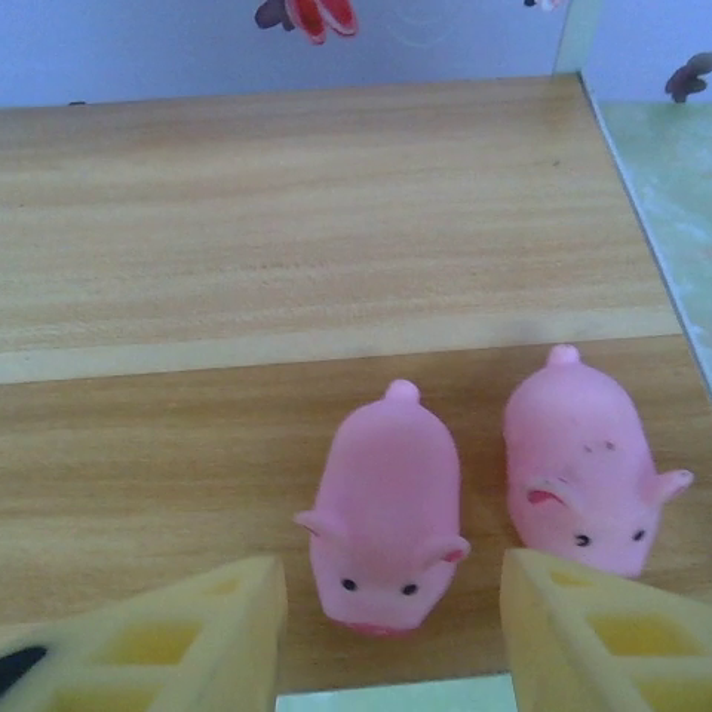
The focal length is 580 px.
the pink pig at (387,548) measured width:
3 centimeters
